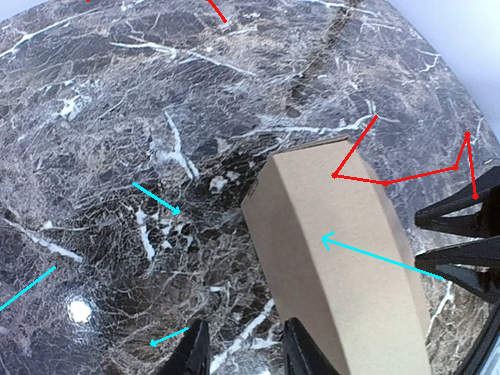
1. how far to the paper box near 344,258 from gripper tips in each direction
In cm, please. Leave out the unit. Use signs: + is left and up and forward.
[-4.4, 1.0, 3.1]
